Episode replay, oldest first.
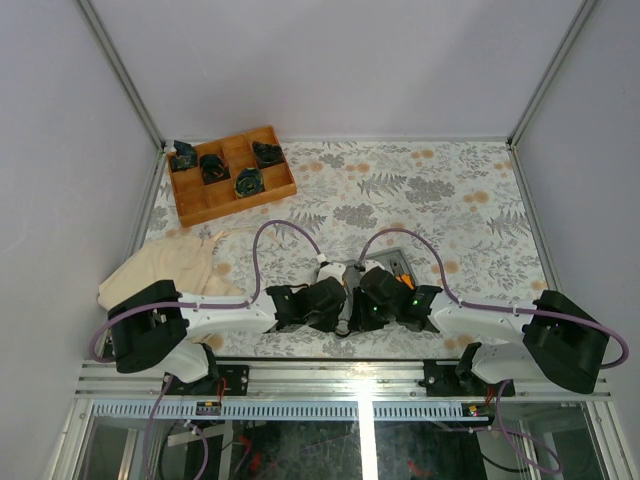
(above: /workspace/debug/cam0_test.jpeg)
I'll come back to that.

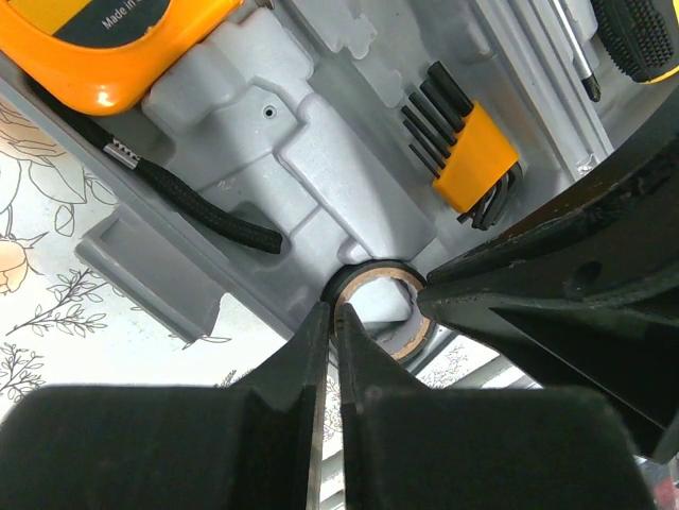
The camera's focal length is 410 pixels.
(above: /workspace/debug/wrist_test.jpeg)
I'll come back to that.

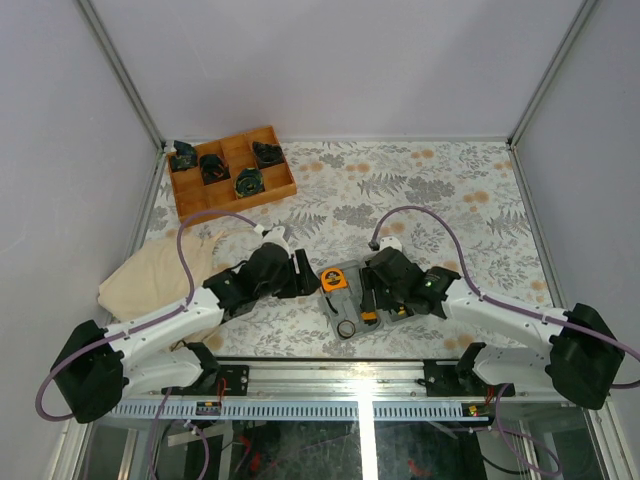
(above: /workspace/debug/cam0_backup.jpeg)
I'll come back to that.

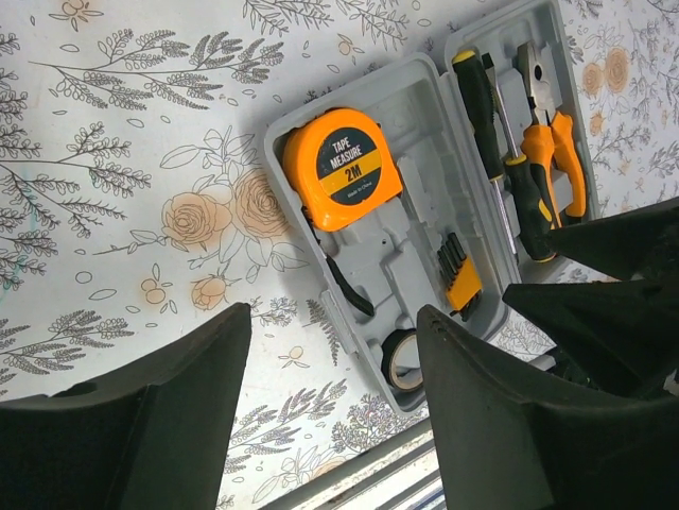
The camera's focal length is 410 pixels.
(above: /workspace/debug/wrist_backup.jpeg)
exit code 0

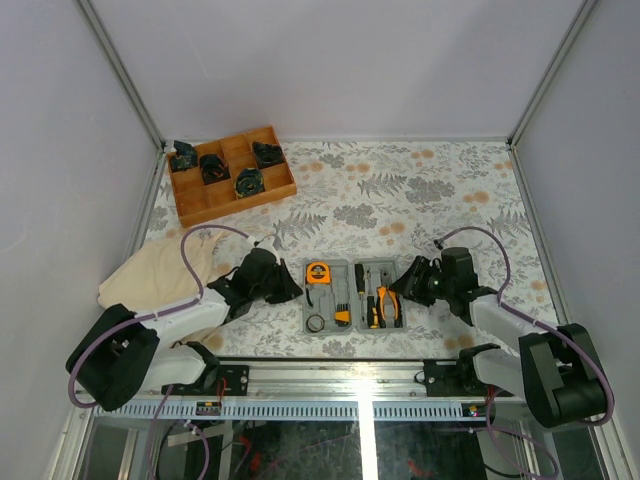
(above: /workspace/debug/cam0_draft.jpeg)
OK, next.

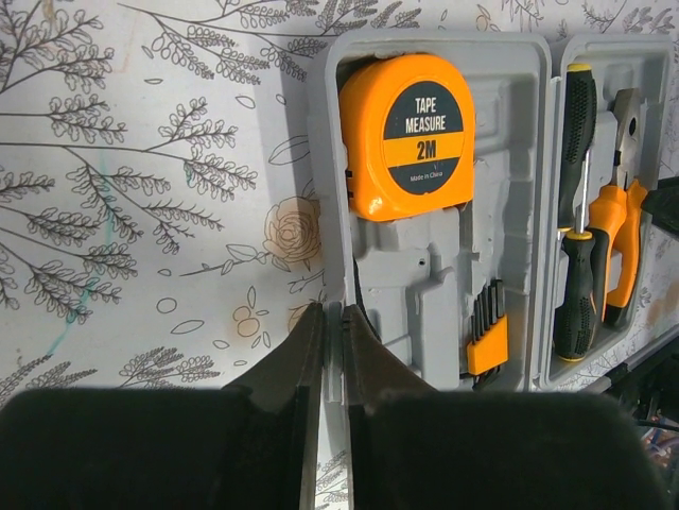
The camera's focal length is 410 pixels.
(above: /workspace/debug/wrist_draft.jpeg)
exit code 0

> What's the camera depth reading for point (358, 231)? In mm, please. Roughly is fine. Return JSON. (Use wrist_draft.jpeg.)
{"estimate_mm": 169}
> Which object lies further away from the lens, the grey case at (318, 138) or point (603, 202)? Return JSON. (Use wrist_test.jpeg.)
{"estimate": "grey case at (318, 138)"}
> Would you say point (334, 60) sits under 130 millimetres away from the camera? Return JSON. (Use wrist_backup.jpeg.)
{"estimate": false}
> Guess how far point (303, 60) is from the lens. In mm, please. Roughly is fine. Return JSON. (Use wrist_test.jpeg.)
{"estimate_mm": 125}
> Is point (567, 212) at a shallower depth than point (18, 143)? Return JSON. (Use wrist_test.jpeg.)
{"estimate": true}
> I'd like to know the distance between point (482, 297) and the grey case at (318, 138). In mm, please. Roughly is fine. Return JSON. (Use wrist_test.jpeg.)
{"estimate_mm": 69}
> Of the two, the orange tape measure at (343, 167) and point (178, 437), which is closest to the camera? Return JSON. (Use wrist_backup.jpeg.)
{"estimate": "point (178, 437)"}
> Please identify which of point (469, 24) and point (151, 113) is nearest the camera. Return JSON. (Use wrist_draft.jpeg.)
{"estimate": "point (151, 113)"}
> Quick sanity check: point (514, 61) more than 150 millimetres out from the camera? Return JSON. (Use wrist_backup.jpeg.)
{"estimate": true}
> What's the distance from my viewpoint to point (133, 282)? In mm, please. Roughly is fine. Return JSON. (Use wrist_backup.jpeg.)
{"estimate_mm": 198}
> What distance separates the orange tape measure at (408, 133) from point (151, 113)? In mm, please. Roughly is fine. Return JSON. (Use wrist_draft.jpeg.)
{"estimate_mm": 85}
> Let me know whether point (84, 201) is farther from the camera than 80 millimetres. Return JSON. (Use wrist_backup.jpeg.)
{"estimate": true}
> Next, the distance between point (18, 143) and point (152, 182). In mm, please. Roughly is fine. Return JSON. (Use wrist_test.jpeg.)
{"estimate_mm": 42}
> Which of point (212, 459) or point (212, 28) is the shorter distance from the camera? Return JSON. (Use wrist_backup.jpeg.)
{"estimate": "point (212, 459)"}
